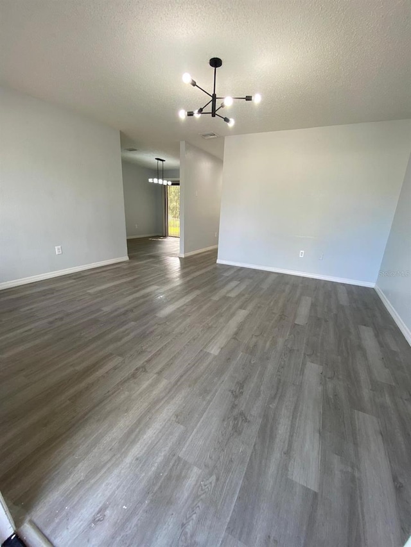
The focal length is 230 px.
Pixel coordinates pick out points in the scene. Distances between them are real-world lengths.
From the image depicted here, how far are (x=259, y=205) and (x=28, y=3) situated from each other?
3.67 m

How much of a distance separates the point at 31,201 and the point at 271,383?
3834 millimetres

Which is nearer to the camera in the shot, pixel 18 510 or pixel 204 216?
pixel 18 510

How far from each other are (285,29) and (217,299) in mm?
2636

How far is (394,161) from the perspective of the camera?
11.0 ft

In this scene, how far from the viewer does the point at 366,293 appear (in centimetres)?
352

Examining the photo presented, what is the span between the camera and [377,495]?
3.26 ft

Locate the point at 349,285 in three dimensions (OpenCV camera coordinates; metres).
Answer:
(2.47, 0.20, 3.88)

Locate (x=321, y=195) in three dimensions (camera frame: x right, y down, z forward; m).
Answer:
(1.99, -1.33, 3.87)

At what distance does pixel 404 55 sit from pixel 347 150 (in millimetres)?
1729

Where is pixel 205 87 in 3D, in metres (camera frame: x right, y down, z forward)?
(0.00, -2.20, 2.66)

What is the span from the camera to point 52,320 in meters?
2.35

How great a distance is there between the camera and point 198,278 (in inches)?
153

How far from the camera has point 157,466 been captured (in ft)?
3.51

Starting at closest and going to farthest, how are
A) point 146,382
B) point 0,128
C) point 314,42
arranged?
point 146,382 → point 314,42 → point 0,128

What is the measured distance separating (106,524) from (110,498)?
0.08 m

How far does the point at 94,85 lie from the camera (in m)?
2.67

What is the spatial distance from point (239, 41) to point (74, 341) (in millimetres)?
2956

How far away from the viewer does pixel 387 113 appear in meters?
3.01

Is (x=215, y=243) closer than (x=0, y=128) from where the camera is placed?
No

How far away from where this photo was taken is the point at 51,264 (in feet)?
11.9

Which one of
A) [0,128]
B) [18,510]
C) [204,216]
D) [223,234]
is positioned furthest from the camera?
[204,216]
